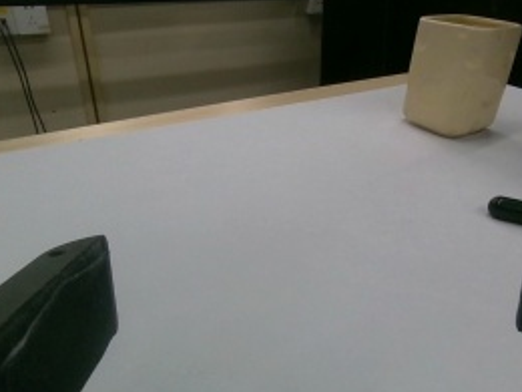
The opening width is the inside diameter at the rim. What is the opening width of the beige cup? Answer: 0.082 meters
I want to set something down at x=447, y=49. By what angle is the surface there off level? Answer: 90°
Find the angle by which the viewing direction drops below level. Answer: 29°
